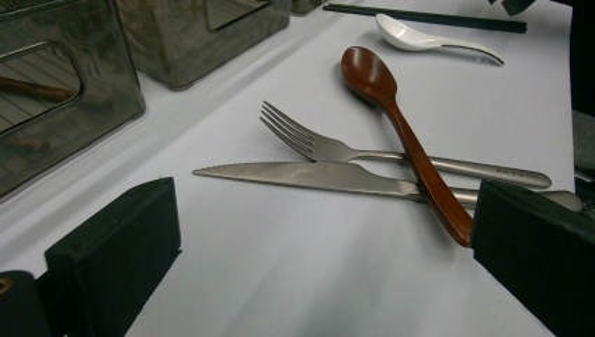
The distance from the camera to the knife at (316, 174) is 17.9 centimetres.
The Euclidean distance from the brown wooden spoon at (400, 127) to point (390, 139) measures 1.7 centimetres.
The Euclidean distance from point (256, 257) to the knife at (316, 174) measures 6.0 centimetres.
The brown wooden spoon at (400, 127) is farther from the camera than point (24, 215) by 4.8 centimetres.
Seen from the camera, of the fork at (330, 148) and point (256, 257) the further one is the fork at (330, 148).
Looking through the camera, point (327, 294) is about 14.0 centimetres away.
distance from the fork at (330, 148) to point (24, 215) is roughly 16.5 centimetres
